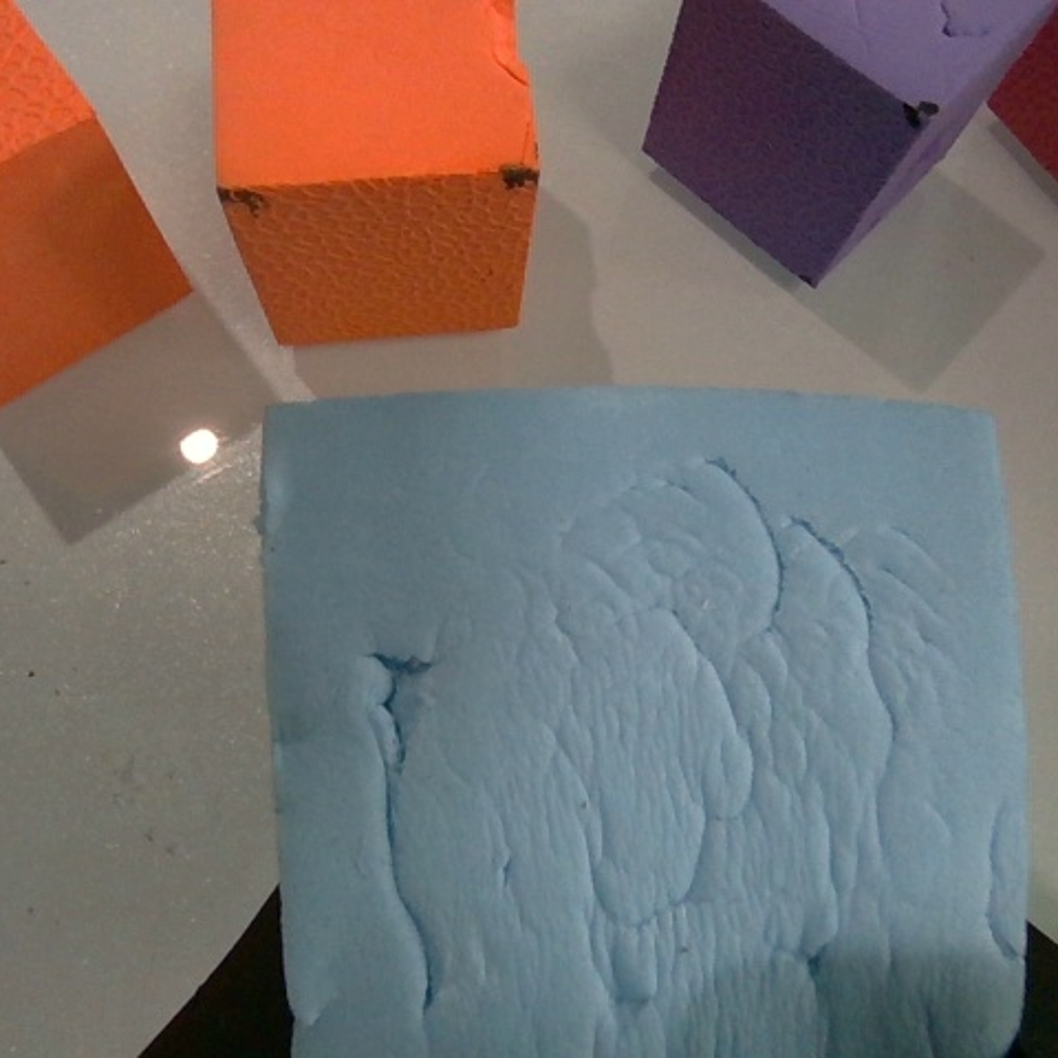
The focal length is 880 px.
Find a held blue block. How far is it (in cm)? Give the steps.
Position in the image: (633, 730)
Endpoints: (272, 722), (1023, 722)
Size in the image = 1023 - 272 = 751 px
True size ≈ 5.5 cm
Distance from the camera = focal length * true size / size in the image = 880 * 5.5 / 751 = 6.4 cm
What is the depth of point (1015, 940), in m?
0.063
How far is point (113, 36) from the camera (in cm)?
23.5
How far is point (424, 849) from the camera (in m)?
0.061
